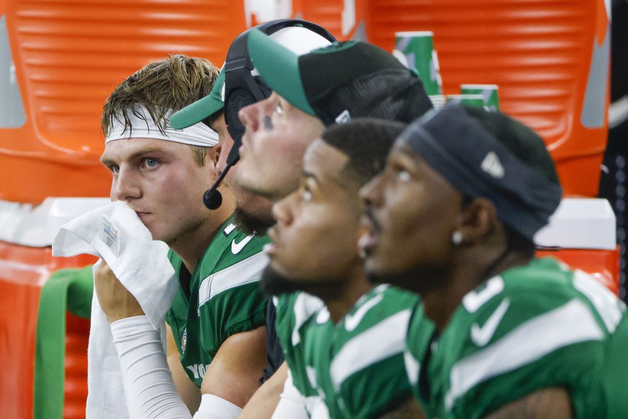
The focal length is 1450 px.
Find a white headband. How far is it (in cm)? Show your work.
Pixel: (154, 131)
Edges: (111, 125), (216, 136)
Size in the image = sqrt((216 - 111)**2 + (136 - 125)**2) = 106 px
True size ~ 17.3 cm
Depth = focal length * true size / size in the image = 1450 * 17.3 / 106 = 236.7 cm
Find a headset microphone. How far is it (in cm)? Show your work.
Pixel: (213, 191)
Edges: (207, 208), (238, 155)
Size in the image = sqrt((238 - 207)**2 + (208 - 155)**2) = 61 px
True size ~ 8.9 cm
Depth = focal length * true size / size in the image = 1450 * 8.9 / 61 = 211.6 cm
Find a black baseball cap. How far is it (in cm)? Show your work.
Pixel: (341, 80)
Edges: (252, 59), (430, 102)
Size in the image = sqrt((430 - 252)**2 + (102 - 59)**2) = 183 px
True size ~ 21.4 cm
Depth = focal length * true size / size in the image = 1450 * 21.4 / 183 = 169.6 cm
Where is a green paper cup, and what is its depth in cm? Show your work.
Pixel: (420, 58)
Edges: (404, 32), (441, 93)
Size in the image = sqrt((441 - 404)**2 + (93 - 32)**2) = 71 px
True size ~ 13.4 cm
Depth = focal length * true size / size in the image = 1450 * 13.4 / 71 = 273.7 cm
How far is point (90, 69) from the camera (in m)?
2.995
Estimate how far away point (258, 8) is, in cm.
297.6
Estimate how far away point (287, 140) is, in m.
1.673
